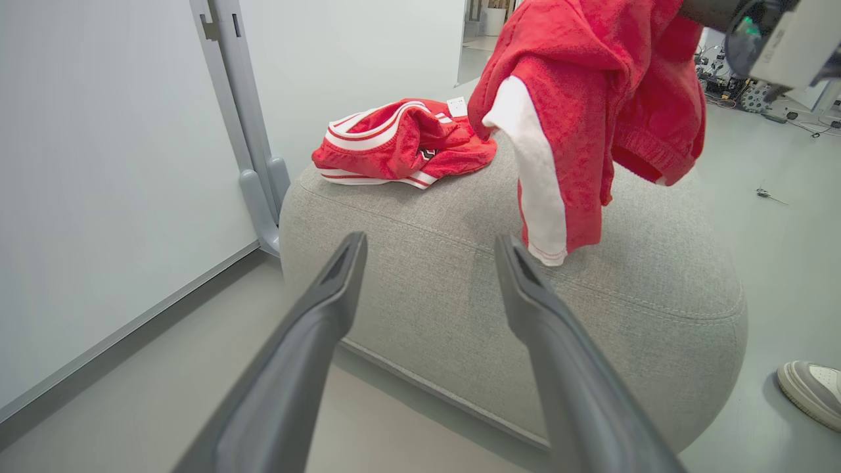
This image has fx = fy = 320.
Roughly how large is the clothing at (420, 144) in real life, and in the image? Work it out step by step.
Real size ≈ 20.8 cm
Edge pixels: (324, 139), (496, 148)
Apparent size = sqrt((496 - 324)^2 + (148 - 139)^2) = 172 px
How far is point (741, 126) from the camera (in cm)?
177.6
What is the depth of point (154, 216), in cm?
49.8
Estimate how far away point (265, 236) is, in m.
0.682
